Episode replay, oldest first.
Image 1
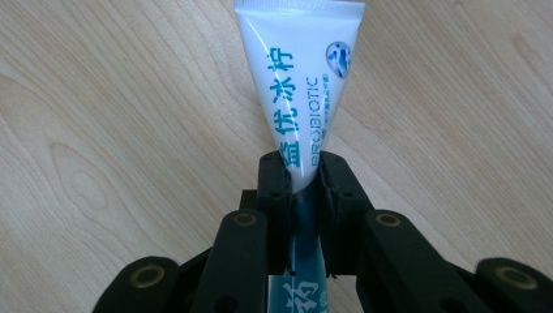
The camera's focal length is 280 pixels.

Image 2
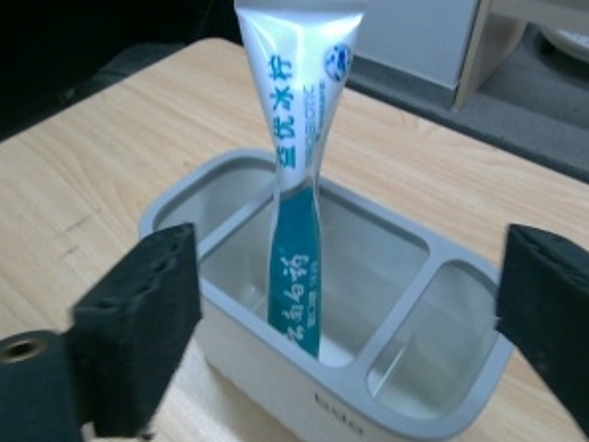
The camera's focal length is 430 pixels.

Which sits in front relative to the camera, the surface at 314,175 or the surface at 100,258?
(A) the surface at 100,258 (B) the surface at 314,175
B
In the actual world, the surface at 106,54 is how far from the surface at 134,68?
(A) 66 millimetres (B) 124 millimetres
B
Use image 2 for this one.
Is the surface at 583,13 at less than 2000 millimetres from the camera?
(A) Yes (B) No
A
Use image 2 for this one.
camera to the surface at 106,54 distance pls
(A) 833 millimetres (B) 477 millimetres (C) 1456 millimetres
C
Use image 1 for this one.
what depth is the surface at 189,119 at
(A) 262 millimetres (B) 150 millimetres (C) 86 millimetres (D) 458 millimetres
B
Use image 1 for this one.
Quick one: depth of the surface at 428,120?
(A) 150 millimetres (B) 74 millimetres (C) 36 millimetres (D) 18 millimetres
A
